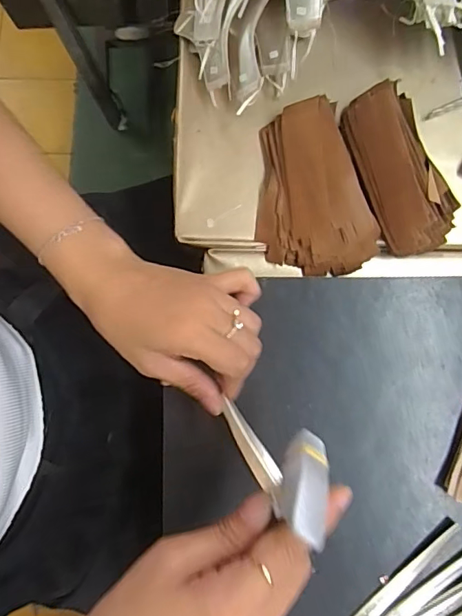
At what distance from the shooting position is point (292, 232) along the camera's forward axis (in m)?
0.38

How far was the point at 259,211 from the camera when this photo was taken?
398 mm

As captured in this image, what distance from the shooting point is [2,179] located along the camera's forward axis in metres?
0.33

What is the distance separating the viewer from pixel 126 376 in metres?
0.48

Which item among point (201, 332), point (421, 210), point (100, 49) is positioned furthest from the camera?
point (100, 49)

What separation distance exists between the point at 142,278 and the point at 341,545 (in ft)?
0.80

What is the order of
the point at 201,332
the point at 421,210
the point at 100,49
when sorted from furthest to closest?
1. the point at 100,49
2. the point at 421,210
3. the point at 201,332

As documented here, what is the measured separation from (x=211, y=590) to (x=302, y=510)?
56 millimetres

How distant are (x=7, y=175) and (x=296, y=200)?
0.692 feet

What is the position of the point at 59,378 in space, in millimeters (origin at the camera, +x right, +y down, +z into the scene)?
(-137, 55, 402)

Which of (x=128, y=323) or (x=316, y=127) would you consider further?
(x=316, y=127)

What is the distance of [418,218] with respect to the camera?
1.192 ft

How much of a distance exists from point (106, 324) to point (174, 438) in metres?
0.11

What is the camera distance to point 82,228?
1.077 feet

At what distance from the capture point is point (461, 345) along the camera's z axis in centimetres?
37.4

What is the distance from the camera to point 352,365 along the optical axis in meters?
0.38

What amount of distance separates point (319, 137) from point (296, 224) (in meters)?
0.07

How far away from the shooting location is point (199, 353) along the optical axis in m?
0.30

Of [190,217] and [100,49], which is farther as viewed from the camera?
[100,49]

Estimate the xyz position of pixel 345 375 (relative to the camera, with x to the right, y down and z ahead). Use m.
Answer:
(0.090, 0.052, 0.374)

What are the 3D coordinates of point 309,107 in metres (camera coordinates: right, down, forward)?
(0.065, -0.166, 0.380)

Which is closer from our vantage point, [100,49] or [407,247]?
[407,247]

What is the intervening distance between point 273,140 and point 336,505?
0.28 metres
